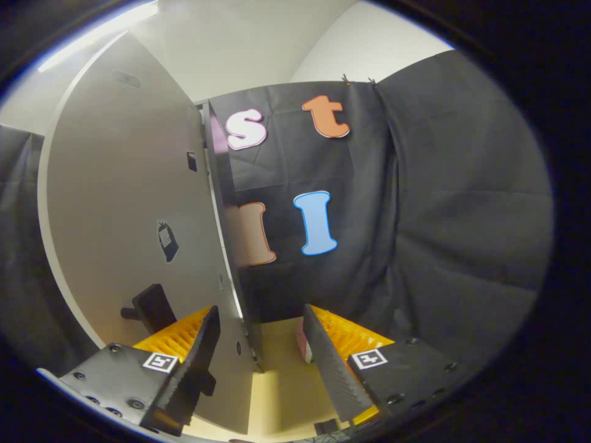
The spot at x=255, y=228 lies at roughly 769 millimetres from the camera.
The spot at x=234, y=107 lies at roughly 727 millimetres from the camera.
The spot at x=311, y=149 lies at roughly 744 millimetres from the camera.
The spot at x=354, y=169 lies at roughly 750 millimetres from the camera.
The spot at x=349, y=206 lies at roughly 768 millimetres from the camera.
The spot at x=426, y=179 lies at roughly 601 millimetres from the camera.
